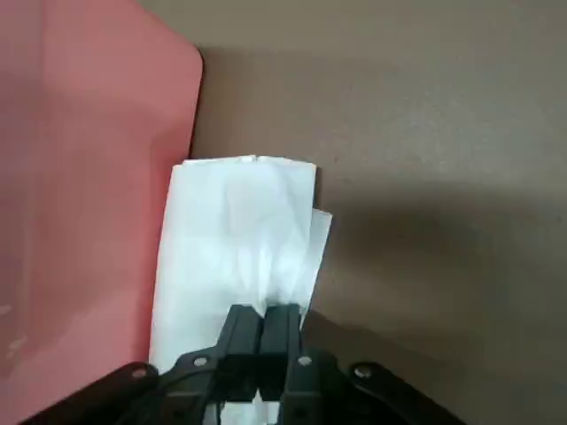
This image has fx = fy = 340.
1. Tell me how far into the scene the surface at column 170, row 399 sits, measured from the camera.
~8.4 centimeters
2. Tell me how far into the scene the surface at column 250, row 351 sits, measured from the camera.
~11.1 centimeters
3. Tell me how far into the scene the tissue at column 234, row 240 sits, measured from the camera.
~16.6 centimeters
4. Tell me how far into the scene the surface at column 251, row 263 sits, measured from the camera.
~16.2 centimeters
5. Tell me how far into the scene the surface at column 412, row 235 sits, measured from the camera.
~15.1 centimeters
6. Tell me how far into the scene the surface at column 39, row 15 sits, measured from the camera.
~9.8 centimeters
